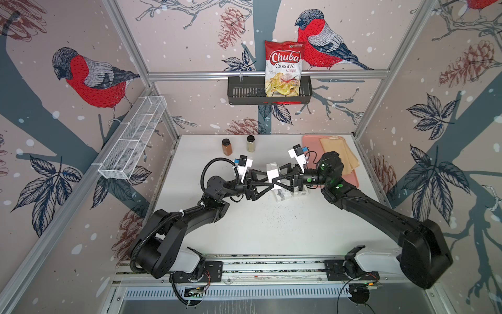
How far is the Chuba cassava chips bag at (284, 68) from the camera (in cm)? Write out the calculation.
Edges: (284, 41), (284, 96)
Physical size: about 24.2 cm
Size in pixels = 96 - 41 = 55 px
Focal length: about 190 px
Distance = focal length * physical size / size in pixels = 190 * 24.2 / 55 = 83.6 cm
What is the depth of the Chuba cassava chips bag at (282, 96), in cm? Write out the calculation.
Edges: (266, 96), (298, 96)
Physical size: about 15.5 cm
Size in pixels = 298 - 266 = 32 px
Distance = focal length * physical size / size in pixels = 190 * 15.5 / 32 = 92.0 cm
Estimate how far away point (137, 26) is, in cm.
79.0
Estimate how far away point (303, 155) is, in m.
0.638
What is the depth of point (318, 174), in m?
0.645
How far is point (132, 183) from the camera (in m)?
0.861
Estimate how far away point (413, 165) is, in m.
0.812
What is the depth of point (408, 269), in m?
0.439
